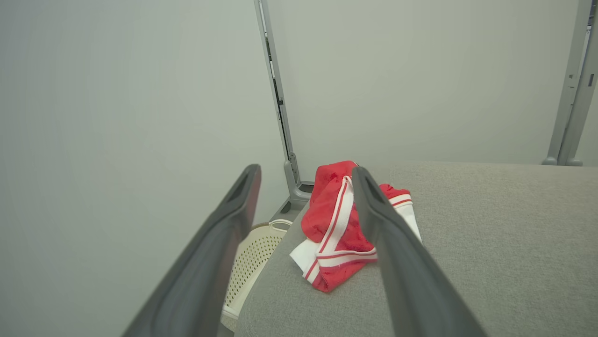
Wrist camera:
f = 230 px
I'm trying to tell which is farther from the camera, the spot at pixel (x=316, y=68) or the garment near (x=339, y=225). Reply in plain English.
Given the spot at pixel (x=316, y=68) and the garment near (x=339, y=225), the farther one from the lens is the spot at pixel (x=316, y=68).
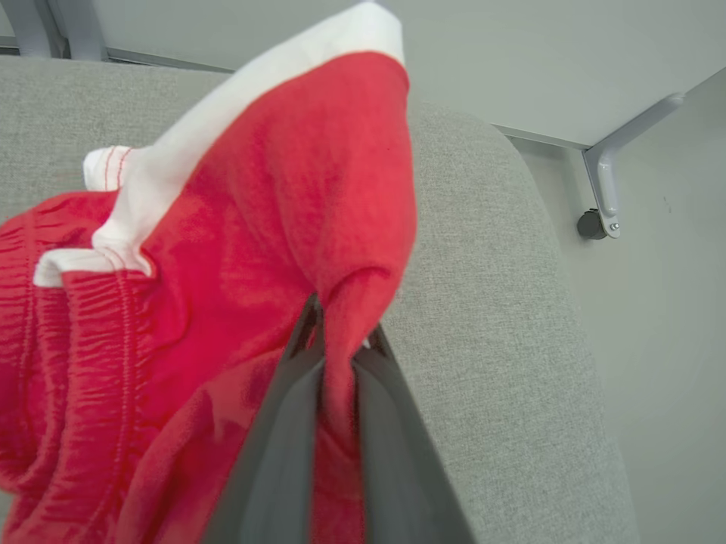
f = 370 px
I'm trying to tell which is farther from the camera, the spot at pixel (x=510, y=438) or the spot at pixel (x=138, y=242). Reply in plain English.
Given the spot at pixel (x=510, y=438) and the spot at pixel (x=138, y=242), the farther one from the lens is the spot at pixel (x=510, y=438).
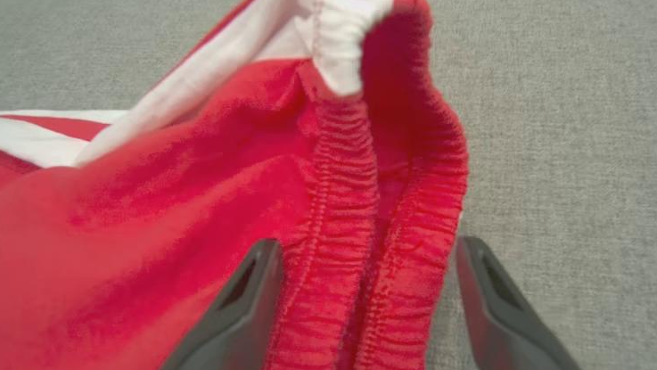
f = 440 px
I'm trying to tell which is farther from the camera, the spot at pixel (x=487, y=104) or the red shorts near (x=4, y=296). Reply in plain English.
Given the spot at pixel (x=487, y=104) and the red shorts near (x=4, y=296), the farther one from the lens is the spot at pixel (x=487, y=104).
